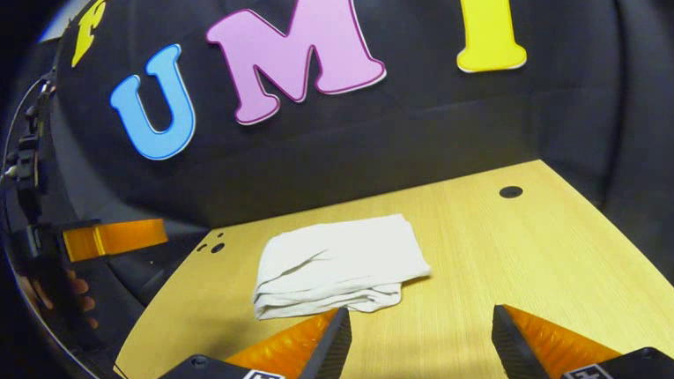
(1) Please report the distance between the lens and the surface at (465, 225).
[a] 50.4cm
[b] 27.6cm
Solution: a
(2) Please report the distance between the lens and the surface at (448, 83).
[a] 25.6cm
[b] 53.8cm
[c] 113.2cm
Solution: b
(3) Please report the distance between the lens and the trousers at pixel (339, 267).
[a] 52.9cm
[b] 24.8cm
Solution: a
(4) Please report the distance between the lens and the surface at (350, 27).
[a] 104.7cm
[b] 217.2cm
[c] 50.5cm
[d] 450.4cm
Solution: c
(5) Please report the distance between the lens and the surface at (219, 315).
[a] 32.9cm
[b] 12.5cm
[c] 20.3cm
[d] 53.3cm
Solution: d
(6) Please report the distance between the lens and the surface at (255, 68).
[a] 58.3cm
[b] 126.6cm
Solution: a
